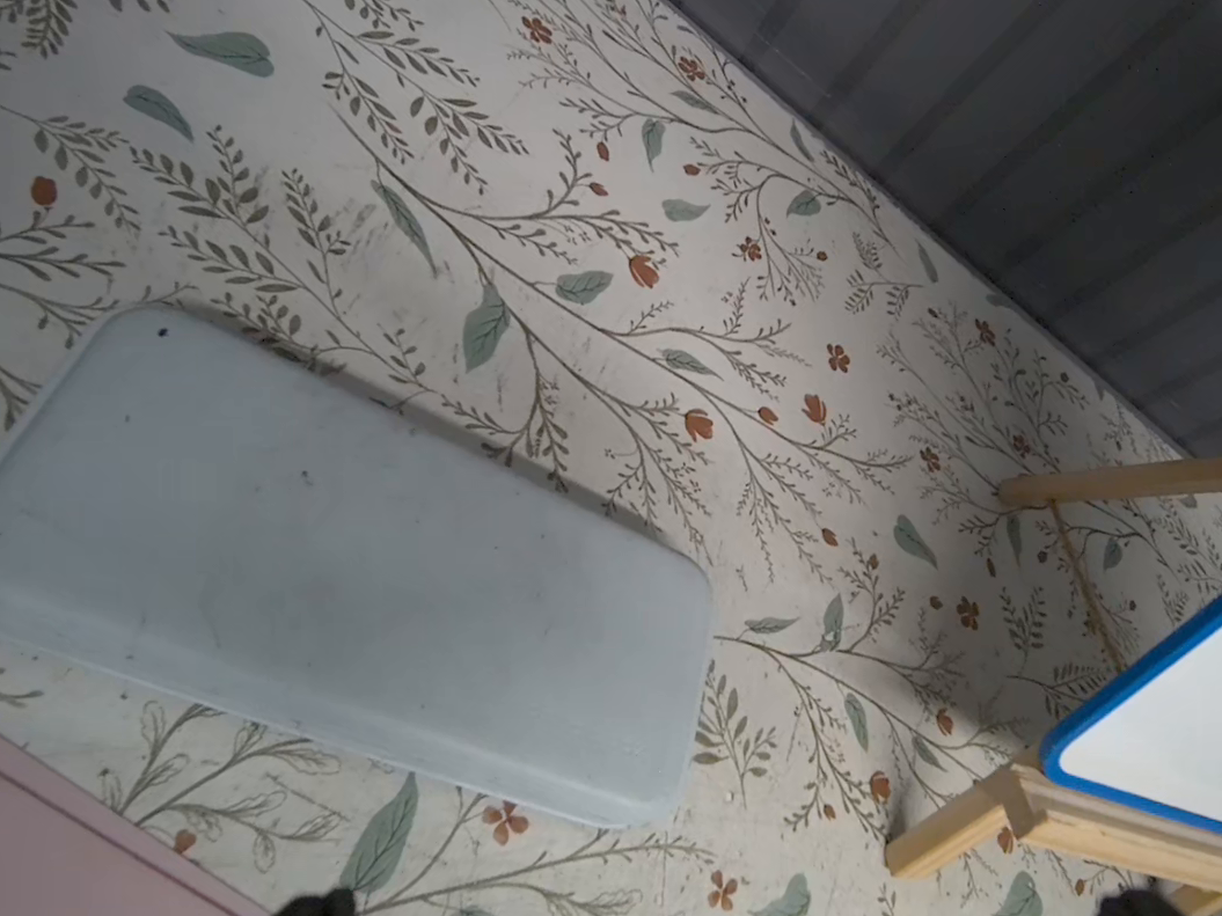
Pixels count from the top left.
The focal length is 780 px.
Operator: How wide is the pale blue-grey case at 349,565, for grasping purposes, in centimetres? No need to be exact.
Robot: 10 cm
